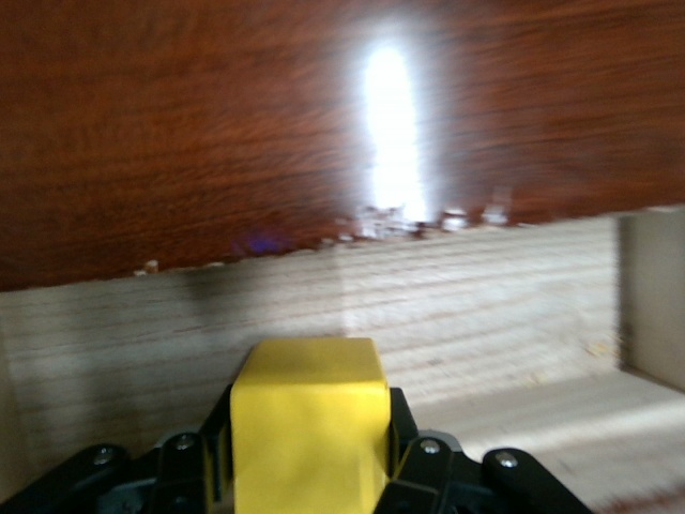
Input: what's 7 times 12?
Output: 84
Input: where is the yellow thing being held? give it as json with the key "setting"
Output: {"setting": "over an open wooden drawer or box"}
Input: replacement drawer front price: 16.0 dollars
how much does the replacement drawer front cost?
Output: it costs 16.0 dollars.
Input: Tell me how far into the scene the yellow block at [308, 424] sits, measured from the camera.
Output: About 13.0 centimetres.
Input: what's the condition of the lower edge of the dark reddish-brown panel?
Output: rough and chipped
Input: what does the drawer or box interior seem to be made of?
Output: it looks like it's made of pale wood.
